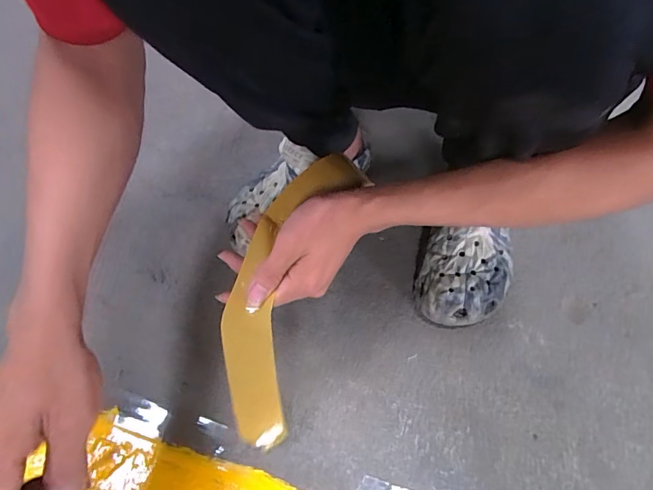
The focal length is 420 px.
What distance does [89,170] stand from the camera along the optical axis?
328 millimetres

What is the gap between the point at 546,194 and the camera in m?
0.295

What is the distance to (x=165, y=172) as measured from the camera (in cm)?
63.1

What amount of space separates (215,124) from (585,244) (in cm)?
58.4

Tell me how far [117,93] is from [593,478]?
572 millimetres

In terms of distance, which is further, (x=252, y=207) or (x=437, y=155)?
(x=437, y=155)

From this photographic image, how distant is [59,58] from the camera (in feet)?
1.060

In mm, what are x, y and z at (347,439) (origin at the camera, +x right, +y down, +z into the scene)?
(22, 201, 434)

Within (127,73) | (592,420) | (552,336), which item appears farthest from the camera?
(552,336)

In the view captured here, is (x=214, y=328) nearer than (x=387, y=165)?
Yes

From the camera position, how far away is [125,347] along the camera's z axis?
1.570ft

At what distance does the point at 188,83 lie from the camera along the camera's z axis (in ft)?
2.366

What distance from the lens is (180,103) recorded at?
0.706 metres

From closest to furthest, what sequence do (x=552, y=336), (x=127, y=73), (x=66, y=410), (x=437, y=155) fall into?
(x=66, y=410)
(x=127, y=73)
(x=552, y=336)
(x=437, y=155)

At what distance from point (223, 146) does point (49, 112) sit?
1.163ft

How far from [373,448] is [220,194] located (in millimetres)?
395

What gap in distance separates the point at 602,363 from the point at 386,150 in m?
0.432

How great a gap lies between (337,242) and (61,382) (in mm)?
214

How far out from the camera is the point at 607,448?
0.433 meters

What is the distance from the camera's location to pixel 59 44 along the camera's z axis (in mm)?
323

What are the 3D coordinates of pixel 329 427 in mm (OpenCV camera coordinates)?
(3, 191, 440)

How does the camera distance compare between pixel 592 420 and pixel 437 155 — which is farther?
pixel 437 155

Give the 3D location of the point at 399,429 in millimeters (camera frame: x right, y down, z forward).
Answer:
(77, 194, 440)
